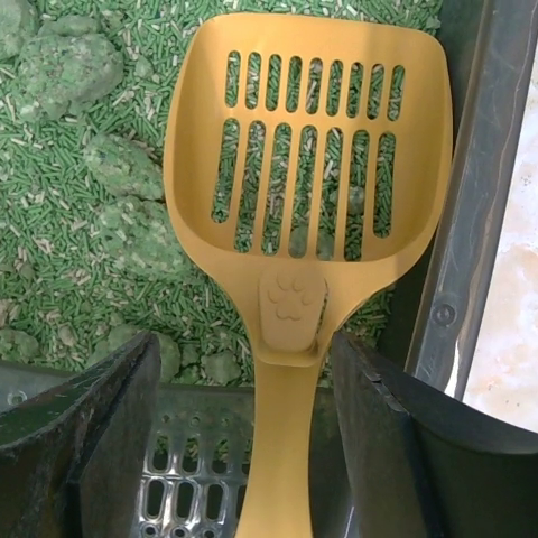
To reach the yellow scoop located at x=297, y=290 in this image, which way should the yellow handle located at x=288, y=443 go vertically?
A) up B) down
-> A) up
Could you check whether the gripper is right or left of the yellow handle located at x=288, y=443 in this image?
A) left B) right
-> A) left
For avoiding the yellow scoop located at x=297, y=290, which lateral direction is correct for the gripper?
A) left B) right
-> A) left
